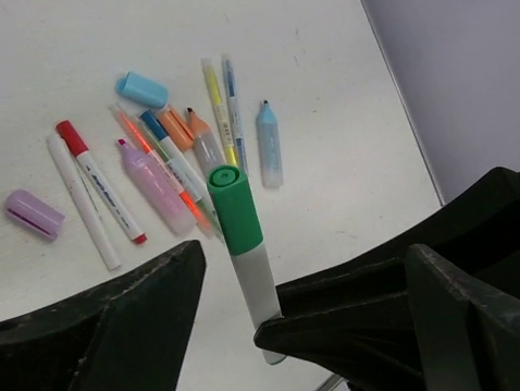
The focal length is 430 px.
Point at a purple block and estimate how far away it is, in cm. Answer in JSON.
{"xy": [34, 211], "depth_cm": 32.5}
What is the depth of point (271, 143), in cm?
49.7
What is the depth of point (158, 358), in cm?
11.1
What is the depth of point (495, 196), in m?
0.17
